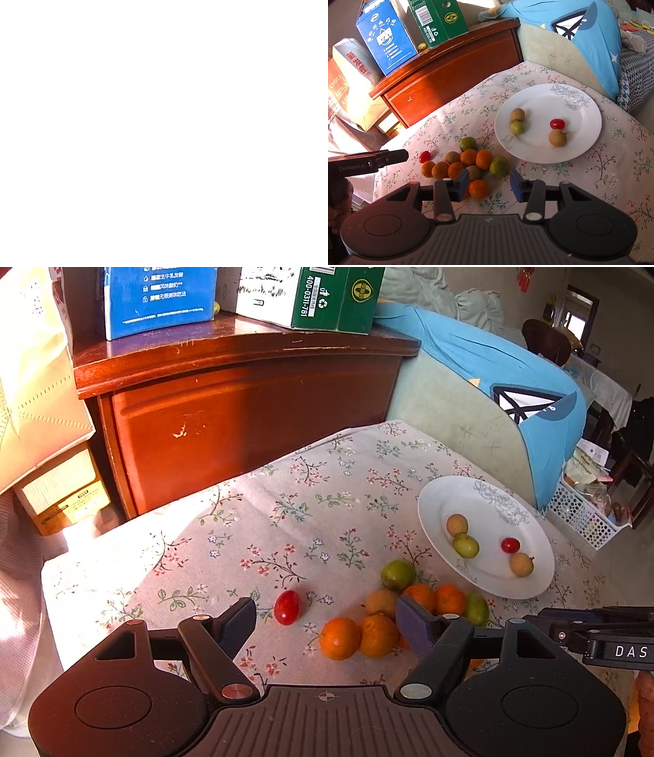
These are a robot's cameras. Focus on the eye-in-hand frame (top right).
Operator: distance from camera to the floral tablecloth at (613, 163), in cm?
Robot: 16.9 cm
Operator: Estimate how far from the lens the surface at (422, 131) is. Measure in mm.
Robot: 388 mm
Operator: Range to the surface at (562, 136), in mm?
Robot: 206 mm
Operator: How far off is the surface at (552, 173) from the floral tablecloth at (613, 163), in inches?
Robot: 4.0 in
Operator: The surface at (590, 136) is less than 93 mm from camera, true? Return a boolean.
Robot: False
